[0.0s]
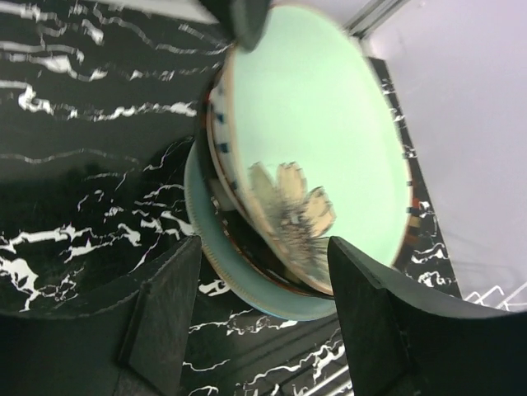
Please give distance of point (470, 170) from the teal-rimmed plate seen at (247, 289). Point (470, 170) and the teal-rimmed plate seen at (247, 289) sit about 41.2cm from each other.
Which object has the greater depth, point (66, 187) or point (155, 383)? Checking point (66, 187) against point (155, 383), the farther from the camera turns out to be point (66, 187).
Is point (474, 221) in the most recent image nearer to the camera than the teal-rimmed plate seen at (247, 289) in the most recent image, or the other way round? Between the teal-rimmed plate seen at (247, 289) in the most recent image and point (474, 221) in the most recent image, the one closer to the camera is the teal-rimmed plate seen at (247, 289) in the most recent image.
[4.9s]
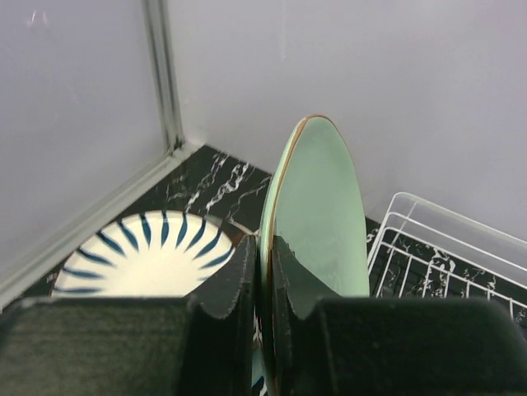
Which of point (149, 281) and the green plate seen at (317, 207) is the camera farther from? Out of point (149, 281) and the green plate seen at (317, 207), the one further from the camera is point (149, 281).
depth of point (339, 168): Relative to the camera, point (339, 168) sits at a depth of 22.2cm.
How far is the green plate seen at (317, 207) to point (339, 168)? The distance of the green plate seen at (317, 207) from point (339, 168) is about 3.9cm.
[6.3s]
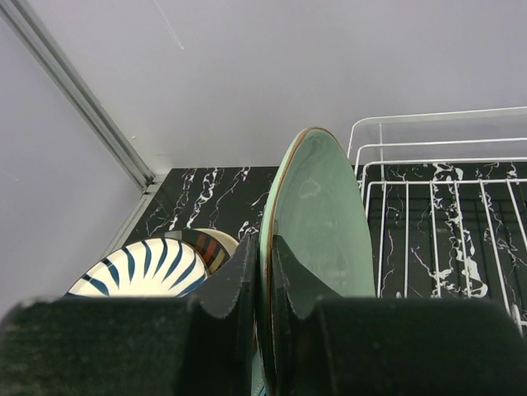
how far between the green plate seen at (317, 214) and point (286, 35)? Going straight from the green plate seen at (317, 214) to point (286, 35) covers 29.3cm.
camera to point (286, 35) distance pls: From the lens, point (286, 35) is about 39.9cm away.
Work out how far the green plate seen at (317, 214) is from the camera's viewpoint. The distance between the lens and the green plate seen at (317, 214) is 19.9cm.
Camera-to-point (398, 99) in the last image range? Point (398, 99) in the last image sits 42.4cm from the camera.
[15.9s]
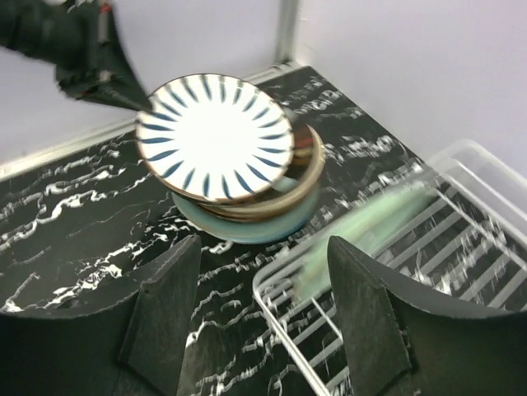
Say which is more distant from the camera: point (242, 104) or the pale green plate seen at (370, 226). For point (242, 104) versus the pale green plate seen at (370, 226), the deeper object is point (242, 104).
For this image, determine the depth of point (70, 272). The camera is separated from point (70, 272) by 43.2cm.
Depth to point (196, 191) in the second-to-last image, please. Measured from the camera, point (196, 191) in the second-to-last image is 60.5cm away.
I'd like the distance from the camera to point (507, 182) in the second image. The range from the camera to point (507, 182) in the second image is 42.8cm.
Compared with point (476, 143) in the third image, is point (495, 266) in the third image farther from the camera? no
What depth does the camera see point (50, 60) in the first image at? Point (50, 60) in the first image appears at a camera distance of 26.7cm.
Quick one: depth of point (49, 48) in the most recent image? The scene depth at point (49, 48) in the most recent image is 30.0cm.
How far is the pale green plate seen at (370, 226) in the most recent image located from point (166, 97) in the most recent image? The distance of the pale green plate seen at (370, 226) in the most recent image from point (166, 97) in the most recent image is about 31.4cm.
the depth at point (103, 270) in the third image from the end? Point (103, 270) in the third image from the end appears at a camera distance of 36.4cm.
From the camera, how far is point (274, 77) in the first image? The scene depth at point (274, 77) in the first image is 19.8cm.
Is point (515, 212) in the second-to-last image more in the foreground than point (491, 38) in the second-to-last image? no
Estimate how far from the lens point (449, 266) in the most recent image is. Looking through the camera, point (449, 266) in the most recent image is about 48.6cm away.
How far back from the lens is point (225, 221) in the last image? In camera coordinates, point (225, 221) in the last image has a depth of 43.1cm.
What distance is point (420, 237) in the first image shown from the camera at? The photo places point (420, 237) in the first image shown at a depth of 49.5cm.
